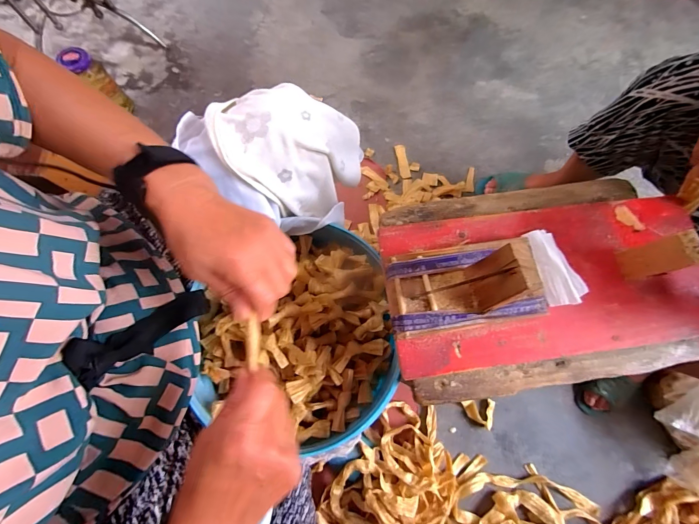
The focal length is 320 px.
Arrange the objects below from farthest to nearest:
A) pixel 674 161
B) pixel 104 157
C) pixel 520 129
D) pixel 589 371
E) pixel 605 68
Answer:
pixel 605 68
pixel 520 129
pixel 674 161
pixel 589 371
pixel 104 157

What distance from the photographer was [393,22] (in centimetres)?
105.6

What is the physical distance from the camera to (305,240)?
49.0 centimetres

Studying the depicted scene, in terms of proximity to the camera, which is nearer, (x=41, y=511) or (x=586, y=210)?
(x=41, y=511)

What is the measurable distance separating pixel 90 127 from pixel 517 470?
0.92 meters

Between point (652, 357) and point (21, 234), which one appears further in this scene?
point (652, 357)

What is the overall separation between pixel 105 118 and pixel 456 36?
1.15 meters

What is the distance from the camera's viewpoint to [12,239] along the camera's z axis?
0.23 metres

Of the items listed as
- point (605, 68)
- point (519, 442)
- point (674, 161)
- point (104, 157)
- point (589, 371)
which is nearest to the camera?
point (104, 157)

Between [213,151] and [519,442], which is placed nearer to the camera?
[213,151]

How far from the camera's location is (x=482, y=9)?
1072 mm

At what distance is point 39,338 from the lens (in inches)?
9.21

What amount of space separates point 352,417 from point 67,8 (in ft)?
5.15

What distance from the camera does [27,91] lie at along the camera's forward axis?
260mm

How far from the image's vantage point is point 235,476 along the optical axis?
8.58 inches

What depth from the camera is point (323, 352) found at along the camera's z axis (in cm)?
42.8

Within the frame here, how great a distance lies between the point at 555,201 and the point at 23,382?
547 millimetres

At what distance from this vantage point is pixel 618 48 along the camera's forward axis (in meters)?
1.05

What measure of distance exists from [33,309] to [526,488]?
2.896ft

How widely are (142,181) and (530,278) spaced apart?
0.33m

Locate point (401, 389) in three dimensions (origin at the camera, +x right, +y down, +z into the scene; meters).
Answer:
(0.121, 0.296, 0.732)

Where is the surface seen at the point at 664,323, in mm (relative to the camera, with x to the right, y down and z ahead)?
(349, 68, 346)

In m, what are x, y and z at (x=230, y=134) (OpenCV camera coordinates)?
(-0.141, -0.151, 0.376)
